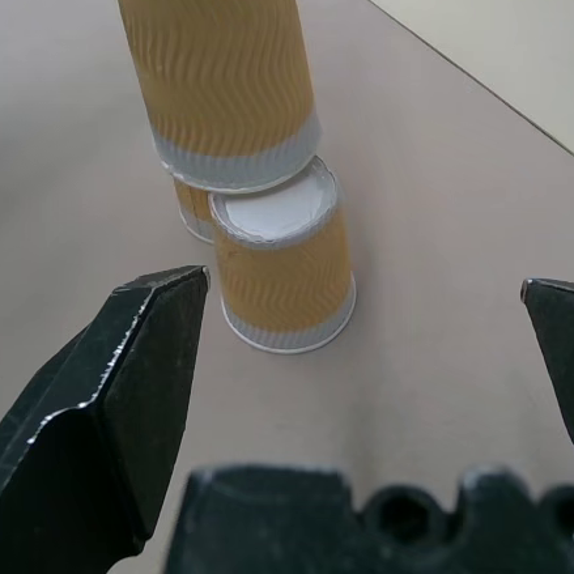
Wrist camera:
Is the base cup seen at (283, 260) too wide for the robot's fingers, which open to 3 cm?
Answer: Yep
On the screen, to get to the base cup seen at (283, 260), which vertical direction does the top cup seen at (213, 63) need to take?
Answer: down
